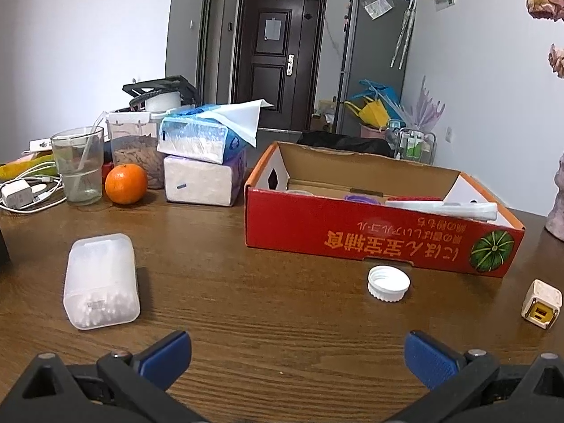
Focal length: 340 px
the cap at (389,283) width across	4.0cm.
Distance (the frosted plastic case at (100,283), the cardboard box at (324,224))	22.3cm.
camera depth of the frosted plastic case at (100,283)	23.3cm.
